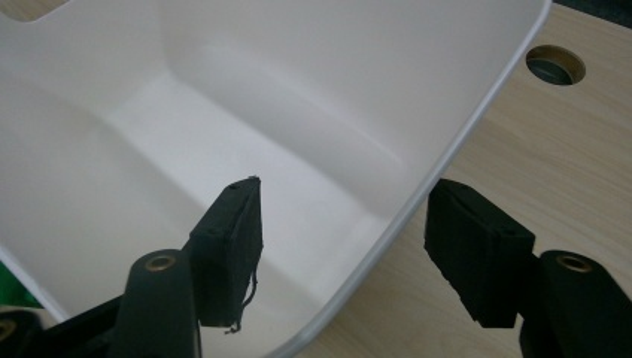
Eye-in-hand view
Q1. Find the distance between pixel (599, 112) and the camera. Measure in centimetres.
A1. Pixel (599, 112) sits about 26.5cm away.

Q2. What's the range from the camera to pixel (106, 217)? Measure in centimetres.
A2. The depth is 23.0cm.

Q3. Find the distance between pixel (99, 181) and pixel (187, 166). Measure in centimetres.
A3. Roughly 6.6cm.

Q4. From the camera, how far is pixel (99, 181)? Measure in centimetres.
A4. Roughly 24.3cm.

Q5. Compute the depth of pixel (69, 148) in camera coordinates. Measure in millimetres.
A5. Around 242mm.

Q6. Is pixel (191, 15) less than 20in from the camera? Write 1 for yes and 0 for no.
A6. 1

